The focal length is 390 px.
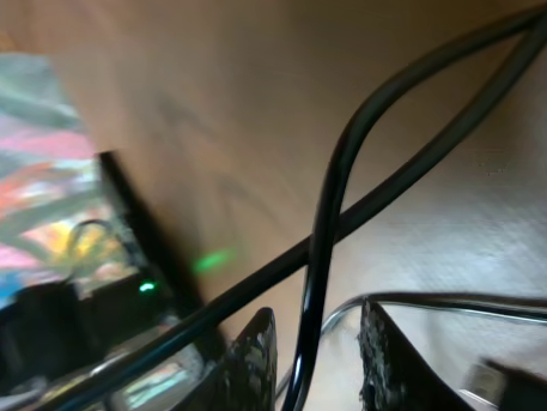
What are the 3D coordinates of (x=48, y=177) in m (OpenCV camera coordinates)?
(-0.573, -0.071, 1.044)

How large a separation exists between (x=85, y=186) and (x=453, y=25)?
1156 mm

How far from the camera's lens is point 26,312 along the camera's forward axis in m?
0.365

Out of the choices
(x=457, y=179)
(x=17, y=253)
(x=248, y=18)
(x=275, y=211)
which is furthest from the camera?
(x=17, y=253)

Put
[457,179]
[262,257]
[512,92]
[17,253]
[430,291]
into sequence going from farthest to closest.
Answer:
[17,253] → [262,257] → [430,291] → [457,179] → [512,92]

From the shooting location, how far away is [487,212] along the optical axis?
13.6 centimetres

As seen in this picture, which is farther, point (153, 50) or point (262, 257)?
point (153, 50)

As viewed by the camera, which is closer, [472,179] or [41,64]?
[472,179]

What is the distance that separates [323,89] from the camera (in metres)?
0.190

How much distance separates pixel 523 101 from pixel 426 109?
0.036 m

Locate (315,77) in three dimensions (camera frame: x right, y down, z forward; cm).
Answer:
(2.1, -6.4, 19.3)

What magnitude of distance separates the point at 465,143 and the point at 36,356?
1.237ft

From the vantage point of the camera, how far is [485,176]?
134mm

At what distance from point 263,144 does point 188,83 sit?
0.105 m

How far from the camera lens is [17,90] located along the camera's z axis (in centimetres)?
85.0

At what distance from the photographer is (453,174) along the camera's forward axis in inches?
5.68

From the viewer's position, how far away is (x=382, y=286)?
0.636ft

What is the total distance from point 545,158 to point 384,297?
104mm

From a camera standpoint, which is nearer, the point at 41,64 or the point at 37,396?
the point at 37,396

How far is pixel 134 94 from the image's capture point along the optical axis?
16.67 inches

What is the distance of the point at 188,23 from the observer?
286mm

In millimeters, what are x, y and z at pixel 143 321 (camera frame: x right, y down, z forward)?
(-133, 119, 412)
